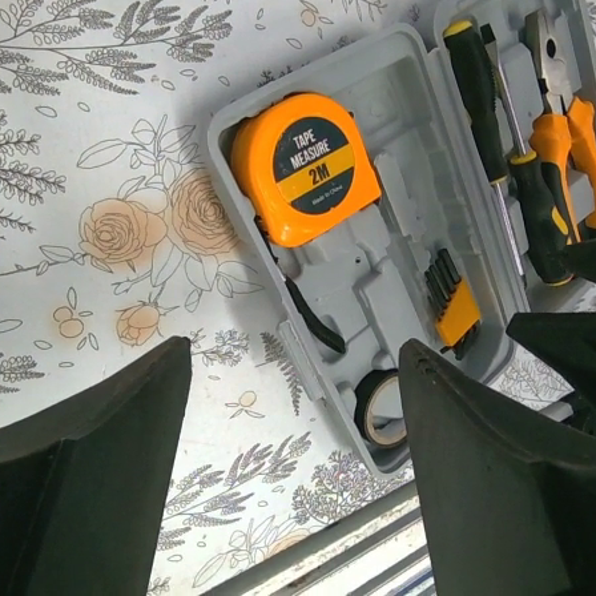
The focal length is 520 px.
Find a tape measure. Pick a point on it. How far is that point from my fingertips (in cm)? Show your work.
Where the fingertips would meet: at (291, 348), depth ≈ 14.9 cm
Tape measure: at (299, 164), depth ≈ 21.4 cm
Forward = object depth − fingertip depth = 21.4 − 14.9 = 6.5 cm
Right of the fingertips ≈ 0.2 cm
Down from the fingertips ≈ -6.8 cm
Straight-line distance = √(forward² + right² + down²) = √(6.5² + 0.2² + (-6.8)²) = 9.4 cm
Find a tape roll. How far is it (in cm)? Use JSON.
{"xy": [379, 422], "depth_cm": 27.9}
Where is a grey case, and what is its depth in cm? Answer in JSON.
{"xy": [398, 87], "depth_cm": 25.6}
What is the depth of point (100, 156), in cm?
20.0
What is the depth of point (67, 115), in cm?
19.2
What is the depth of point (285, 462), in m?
0.265
